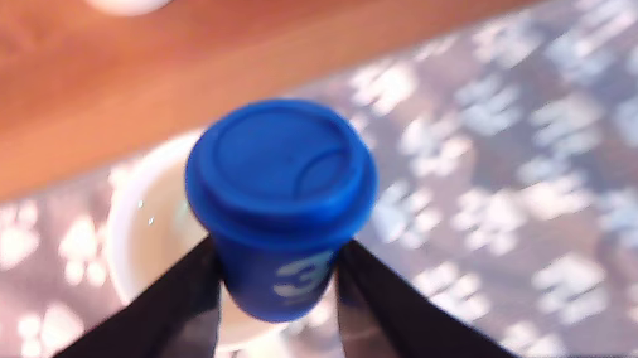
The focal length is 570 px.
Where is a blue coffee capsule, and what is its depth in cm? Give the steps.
Location: (281, 206)
Edges: (213, 239), (374, 165)
Size in the image = sqrt((374 - 213)**2 + (239 - 165)**2) = 177 px
Real size ~ 3.0 cm
Distance = focal length * real size / size in the image = 570 * 3.0 / 177 = 9.7 cm
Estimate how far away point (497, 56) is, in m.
0.334
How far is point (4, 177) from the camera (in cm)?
31.3
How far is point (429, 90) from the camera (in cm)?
32.8
